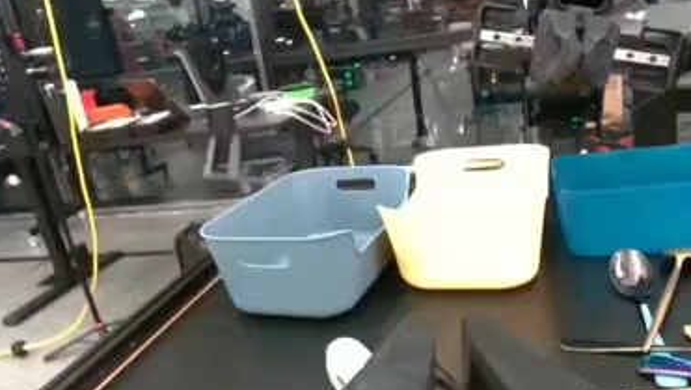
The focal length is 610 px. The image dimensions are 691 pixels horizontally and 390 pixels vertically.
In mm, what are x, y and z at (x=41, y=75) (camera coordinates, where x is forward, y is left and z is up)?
(2251, 1078, 421)

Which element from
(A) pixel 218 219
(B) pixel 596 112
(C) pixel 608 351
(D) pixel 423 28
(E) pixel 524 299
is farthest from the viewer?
(D) pixel 423 28

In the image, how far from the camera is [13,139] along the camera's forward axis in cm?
225.5

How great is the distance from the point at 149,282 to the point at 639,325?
8.875ft

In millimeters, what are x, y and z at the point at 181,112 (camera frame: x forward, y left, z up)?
(2363, 617, 307)

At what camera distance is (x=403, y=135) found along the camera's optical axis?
3683 millimetres

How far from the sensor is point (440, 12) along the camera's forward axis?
344.3 cm

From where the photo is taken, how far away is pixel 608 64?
53.1 cm

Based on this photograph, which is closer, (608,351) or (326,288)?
(608,351)

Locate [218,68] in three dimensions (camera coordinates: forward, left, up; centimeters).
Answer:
(343.3, 69.0, 69.3)

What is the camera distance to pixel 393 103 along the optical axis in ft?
11.95

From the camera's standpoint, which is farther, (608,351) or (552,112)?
(552,112)

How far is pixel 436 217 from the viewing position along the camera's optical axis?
485 millimetres

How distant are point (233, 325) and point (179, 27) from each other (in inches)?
134.32

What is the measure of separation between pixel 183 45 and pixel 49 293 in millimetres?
1475

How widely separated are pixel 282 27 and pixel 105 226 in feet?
5.36

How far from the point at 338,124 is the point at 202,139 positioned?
527mm

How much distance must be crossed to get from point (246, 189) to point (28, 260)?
1272mm

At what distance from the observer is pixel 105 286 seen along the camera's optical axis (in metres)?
2.90

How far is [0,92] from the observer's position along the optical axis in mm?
2260

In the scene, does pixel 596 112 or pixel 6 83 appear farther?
pixel 6 83

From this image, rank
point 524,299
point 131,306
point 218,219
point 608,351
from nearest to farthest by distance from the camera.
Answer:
1. point 608,351
2. point 524,299
3. point 218,219
4. point 131,306

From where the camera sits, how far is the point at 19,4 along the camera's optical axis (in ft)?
12.07
